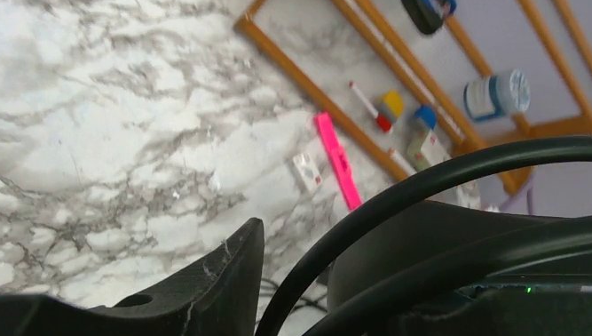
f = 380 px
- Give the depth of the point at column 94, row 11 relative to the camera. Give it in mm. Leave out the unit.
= 441
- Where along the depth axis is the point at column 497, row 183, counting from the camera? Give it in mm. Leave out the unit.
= 812
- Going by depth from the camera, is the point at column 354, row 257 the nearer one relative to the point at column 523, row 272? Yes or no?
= No
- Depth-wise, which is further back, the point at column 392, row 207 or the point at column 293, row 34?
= point at column 293, row 34
